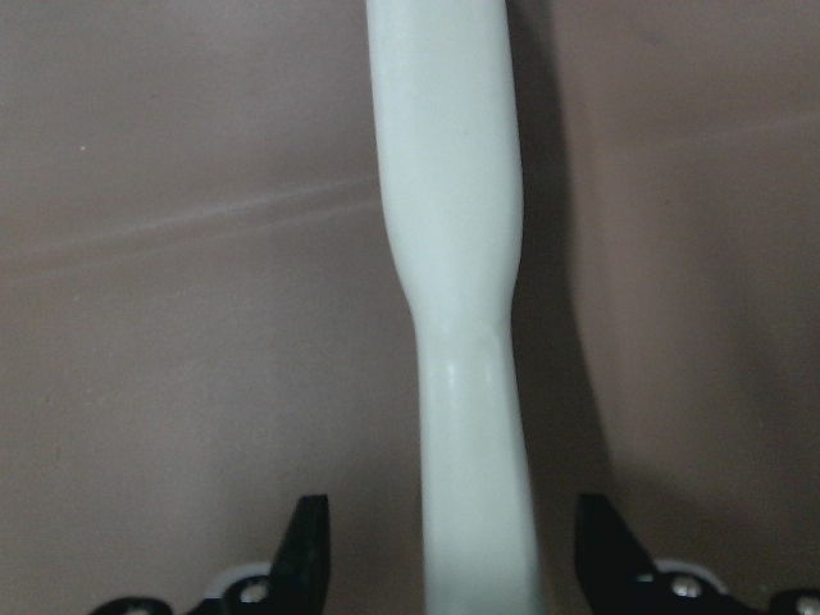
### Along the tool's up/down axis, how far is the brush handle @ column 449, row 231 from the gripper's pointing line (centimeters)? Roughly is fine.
up: 8

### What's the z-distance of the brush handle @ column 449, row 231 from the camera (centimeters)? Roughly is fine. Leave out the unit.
15

